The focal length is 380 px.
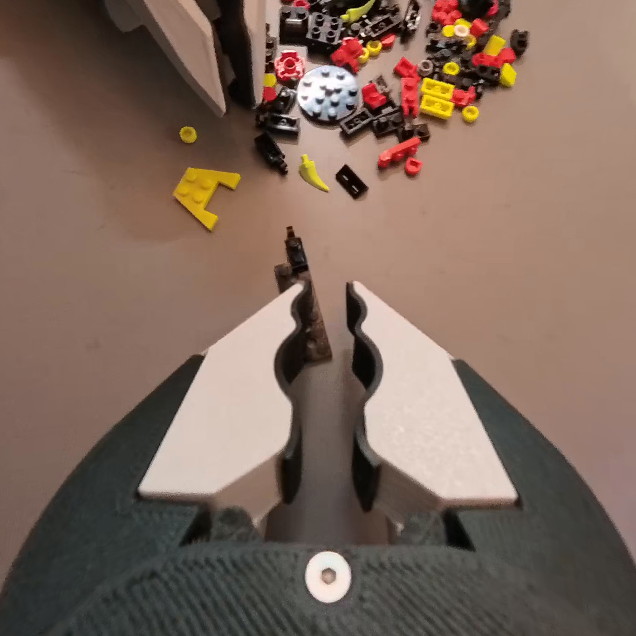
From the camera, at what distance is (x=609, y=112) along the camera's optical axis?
197 mm

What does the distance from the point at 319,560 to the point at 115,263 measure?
17.1cm

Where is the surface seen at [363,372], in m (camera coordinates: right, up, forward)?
(0.014, -0.016, 0.111)

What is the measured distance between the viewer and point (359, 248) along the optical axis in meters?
0.184

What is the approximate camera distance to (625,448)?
6.59 inches

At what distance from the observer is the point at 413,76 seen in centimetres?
19.4

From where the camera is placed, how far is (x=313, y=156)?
7.55 inches

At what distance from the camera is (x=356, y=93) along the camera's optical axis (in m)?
0.194

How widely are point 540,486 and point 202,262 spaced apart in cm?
16.0

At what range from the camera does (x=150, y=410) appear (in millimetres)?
81

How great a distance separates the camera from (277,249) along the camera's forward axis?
7.21 inches

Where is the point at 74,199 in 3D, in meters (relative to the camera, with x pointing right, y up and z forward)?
(-0.118, 0.057, 0.186)

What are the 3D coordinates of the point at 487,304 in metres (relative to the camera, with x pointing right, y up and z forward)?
(0.083, 0.007, 0.179)

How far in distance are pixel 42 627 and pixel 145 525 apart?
1.5 cm

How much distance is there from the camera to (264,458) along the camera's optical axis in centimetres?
7.0

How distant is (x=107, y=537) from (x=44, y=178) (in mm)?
193
